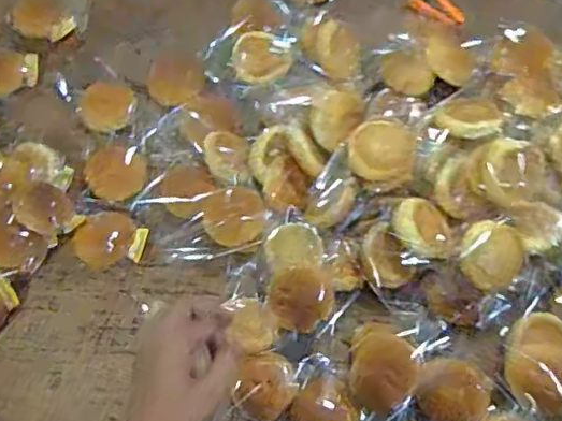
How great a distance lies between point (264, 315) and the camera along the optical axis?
33.50 inches

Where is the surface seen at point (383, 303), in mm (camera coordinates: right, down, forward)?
(147, 136, 917)

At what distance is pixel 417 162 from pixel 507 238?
0.161m

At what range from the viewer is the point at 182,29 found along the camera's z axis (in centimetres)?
115.2

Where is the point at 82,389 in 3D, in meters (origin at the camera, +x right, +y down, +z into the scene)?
(-0.292, 0.263, 0.869)

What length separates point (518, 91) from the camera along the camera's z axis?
0.984 metres

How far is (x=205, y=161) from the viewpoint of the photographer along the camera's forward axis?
98.6cm

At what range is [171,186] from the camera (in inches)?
38.73

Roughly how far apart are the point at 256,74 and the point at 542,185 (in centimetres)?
45.9

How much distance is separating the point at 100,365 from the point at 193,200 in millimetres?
290

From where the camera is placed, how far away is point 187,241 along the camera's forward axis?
92.2 cm

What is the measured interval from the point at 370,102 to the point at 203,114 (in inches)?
10.62

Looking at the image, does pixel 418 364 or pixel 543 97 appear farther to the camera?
pixel 543 97

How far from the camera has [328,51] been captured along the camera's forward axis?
3.357 ft

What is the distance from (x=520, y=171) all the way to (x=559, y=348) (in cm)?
24.5

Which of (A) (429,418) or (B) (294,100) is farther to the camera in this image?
(B) (294,100)

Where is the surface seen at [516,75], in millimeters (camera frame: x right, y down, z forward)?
(361, -206, 1033)

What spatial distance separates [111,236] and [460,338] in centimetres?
52.5

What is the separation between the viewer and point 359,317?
2.990 feet

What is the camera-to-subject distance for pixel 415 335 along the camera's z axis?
2.841 feet
